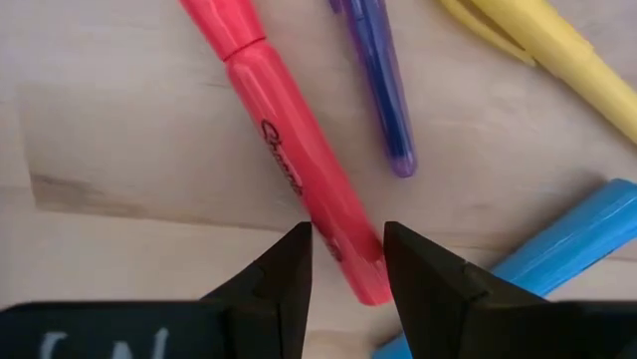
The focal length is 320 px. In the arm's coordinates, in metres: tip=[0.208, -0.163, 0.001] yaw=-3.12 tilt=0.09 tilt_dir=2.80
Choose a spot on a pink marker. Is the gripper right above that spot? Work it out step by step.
Pink marker: pixel (299, 179)
Going straight down, the gripper lands at: (350, 238)
Offset right in the picture ≈ -0.017 m
Offset up in the picture ≈ 0.021 m
Picture right, in the arm's axes = (cos(yaw), sin(yaw)) = (cos(-3.12), sin(-3.12)) = (-1.000, -0.022)
Picture up, in the arm's axes = (-sin(yaw), cos(yaw)) = (0.022, -1.000)
Move = offset right * picture right + offset up * picture up = -0.017 * (-1.000, -0.022) + 0.021 * (0.022, -1.000) = (0.017, -0.021) m
Target = tip + move = (0.208, -0.163) + (0.017, -0.021) = (0.225, -0.184) m
Length of the move = sqrt(0.017^2 + (-0.021)^2) = 0.027 m
Lined up (within 0.02 m)? 0.027 >= 0.02, so no
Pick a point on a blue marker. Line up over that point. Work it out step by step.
Blue marker: pixel (557, 249)
Going straight down, the gripper lands at: (350, 238)
Offset right in the picture ≈ 0.073 m
Offset up in the picture ≈ -0.007 m
Picture right, in the arm's axes = (cos(yaw), sin(yaw)) = (cos(-3.12), sin(-3.12)) = (-1.000, -0.022)
Picture up, in the arm's axes = (-sin(yaw), cos(yaw)) = (0.022, -1.000)
Move = offset right * picture right + offset up * picture up = 0.073 * (-1.000, -0.022) + (-0.007) * (0.022, -1.000) = (-0.073, 0.005) m
Target = tip + move = (0.208, -0.163) + (-0.073, 0.005) = (0.135, -0.158) m
Length of the move = sqrt((-0.073)^2 + 0.005^2) = 0.073 m
Lined up to begin with (within 0.02 m)? 0.073 >= 0.02, so no
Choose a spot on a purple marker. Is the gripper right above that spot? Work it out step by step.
Purple marker: pixel (378, 80)
Going straight down, the gripper lands at: (350, 238)
Offset right in the picture ≈ 0.009 m
Offset up in the picture ≈ 0.050 m
Picture right, in the arm's axes = (cos(yaw), sin(yaw)) = (cos(-3.12), sin(-3.12)) = (-1.000, -0.022)
Picture up, in the arm's axes = (-sin(yaw), cos(yaw)) = (0.022, -1.000)
Move = offset right * picture right + offset up * picture up = 0.009 * (-1.000, -0.022) + 0.050 * (0.022, -1.000) = (-0.008, -0.050) m
Target = tip + move = (0.208, -0.163) + (-0.008, -0.050) = (0.200, -0.213) m
Length of the move = sqrt((-0.008)^2 + (-0.050)^2) = 0.051 m
Lined up (within 0.02 m)? 0.051 >= 0.02, so no
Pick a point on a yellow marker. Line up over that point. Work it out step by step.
Yellow marker: pixel (547, 50)
Going straight down, the gripper lands at: (350, 238)
Offset right in the picture ≈ 0.061 m
Offset up in the picture ≈ 0.059 m
Picture right, in the arm's axes = (cos(yaw), sin(yaw)) = (cos(-3.12), sin(-3.12)) = (-1.000, -0.022)
Picture up, in the arm's axes = (-sin(yaw), cos(yaw)) = (0.022, -1.000)
Move = offset right * picture right + offset up * picture up = 0.061 * (-1.000, -0.022) + 0.059 * (0.022, -1.000) = (-0.060, -0.060) m
Target = tip + move = (0.208, -0.163) + (-0.060, -0.060) = (0.148, -0.223) m
Length of the move = sqrt((-0.060)^2 + (-0.060)^2) = 0.085 m
Lined up to begin with (within 0.02 m)? 0.085 >= 0.02, so no
